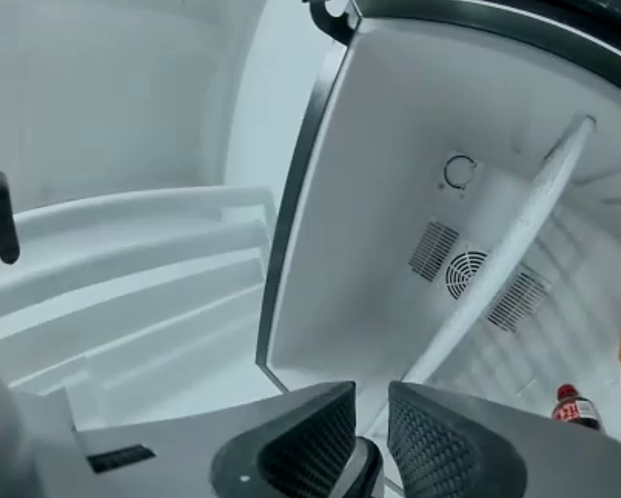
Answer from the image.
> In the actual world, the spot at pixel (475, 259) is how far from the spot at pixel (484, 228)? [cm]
My estimate is 4.6 cm.
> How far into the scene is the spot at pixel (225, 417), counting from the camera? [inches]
I'd estimate 2.8 in.
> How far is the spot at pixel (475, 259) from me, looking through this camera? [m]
Depth: 0.266 m.
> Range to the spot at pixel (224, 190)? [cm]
Close to 98.9 cm.
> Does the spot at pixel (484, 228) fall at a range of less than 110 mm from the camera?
no
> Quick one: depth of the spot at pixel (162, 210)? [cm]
About 84.7 cm.
